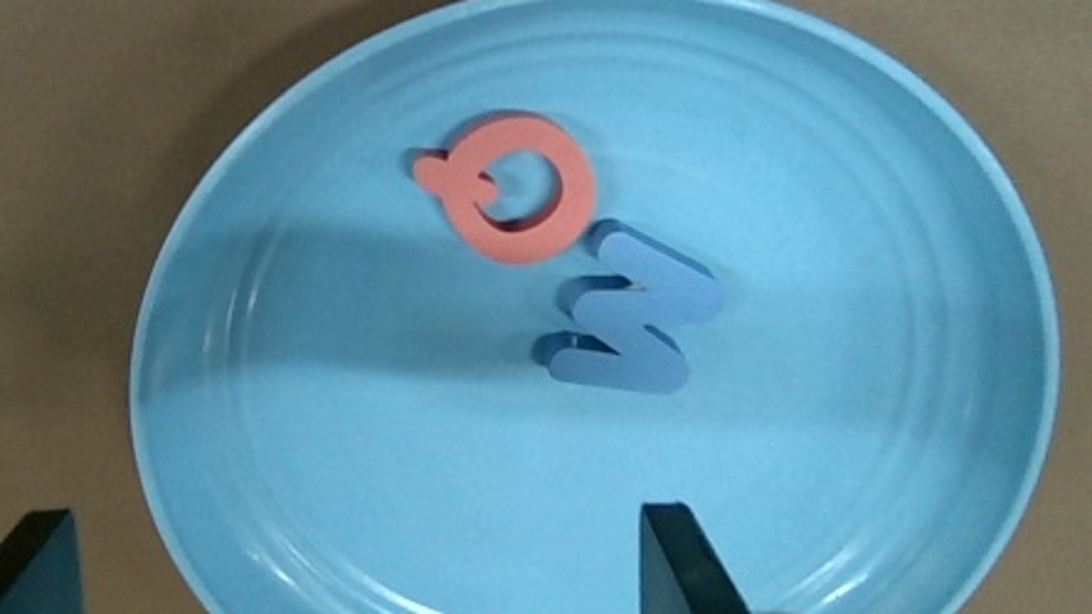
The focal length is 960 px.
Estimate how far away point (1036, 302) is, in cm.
18.9
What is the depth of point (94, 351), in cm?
22.6
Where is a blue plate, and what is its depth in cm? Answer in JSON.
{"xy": [373, 565], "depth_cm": 23.8}
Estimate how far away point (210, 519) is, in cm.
22.2
